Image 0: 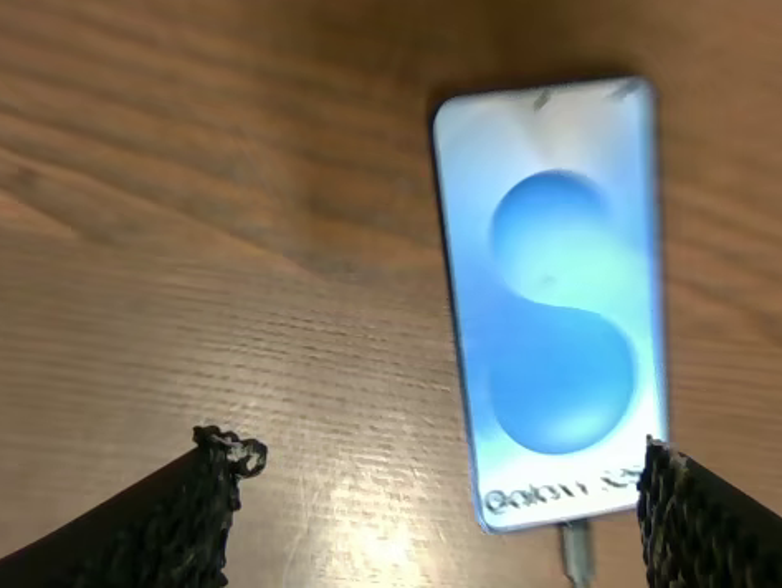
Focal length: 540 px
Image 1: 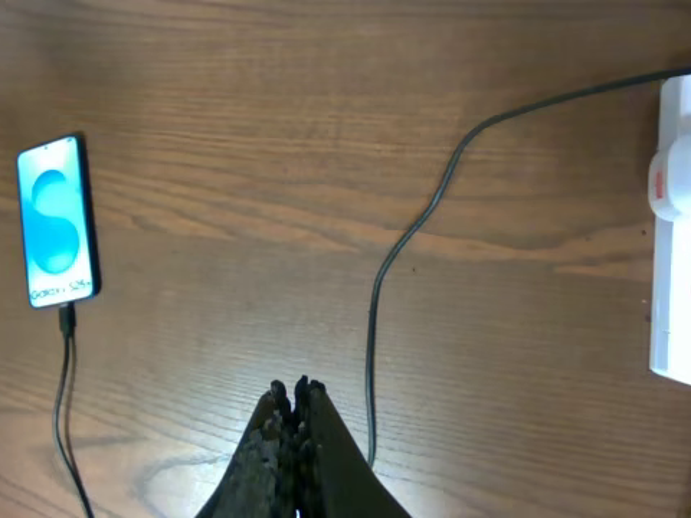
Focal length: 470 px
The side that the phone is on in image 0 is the right.
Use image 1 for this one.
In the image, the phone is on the left.
